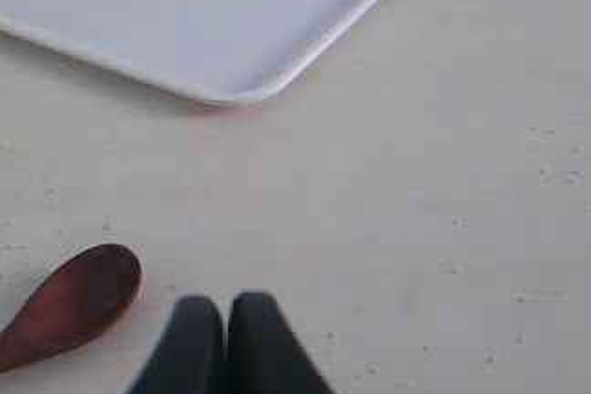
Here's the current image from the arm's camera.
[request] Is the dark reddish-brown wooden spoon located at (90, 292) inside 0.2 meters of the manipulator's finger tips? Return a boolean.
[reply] False
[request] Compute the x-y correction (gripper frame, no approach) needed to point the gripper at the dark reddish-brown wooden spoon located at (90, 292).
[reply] Left by 5.3 centimeters, down by 12.1 centimeters.
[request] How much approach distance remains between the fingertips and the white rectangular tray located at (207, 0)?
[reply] 43.9 centimeters.
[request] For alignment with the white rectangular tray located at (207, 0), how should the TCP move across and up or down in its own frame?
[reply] Left by 0.8 centimeters, down by 5.2 centimeters.
